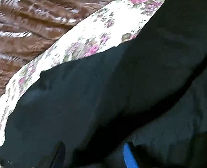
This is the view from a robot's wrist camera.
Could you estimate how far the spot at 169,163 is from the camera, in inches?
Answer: About 3.5in.
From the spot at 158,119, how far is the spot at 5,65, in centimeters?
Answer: About 78.7cm.
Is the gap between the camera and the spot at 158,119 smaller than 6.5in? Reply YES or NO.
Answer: YES.
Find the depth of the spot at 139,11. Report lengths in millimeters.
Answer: About 278mm.
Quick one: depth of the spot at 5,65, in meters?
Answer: About 0.618m.
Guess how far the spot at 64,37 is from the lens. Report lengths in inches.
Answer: About 18.8in.
